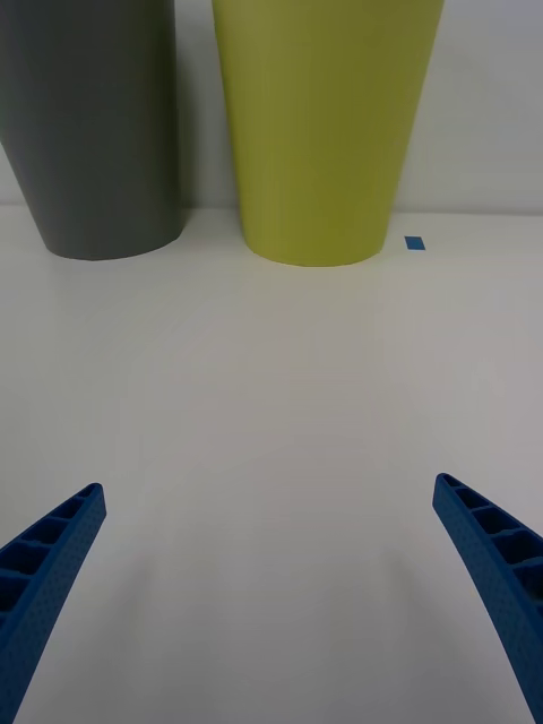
- Estimate depth: the spot at (132, 57).
- 36.3 centimetres
- depth of the spot at (96, 75)
- 35.3 centimetres
- Quick one: the spot at (84, 186) or the spot at (324, 482), which is farther out from the camera?
- The spot at (84, 186)
- what is distance of the spot at (240, 471) to the camera
- 24.1 centimetres
- Looking at this photo, what's the depth of the spot at (41, 171)?
- 39.9 centimetres
- Report the depth value at the spot at (376, 122).
- 35.8 centimetres
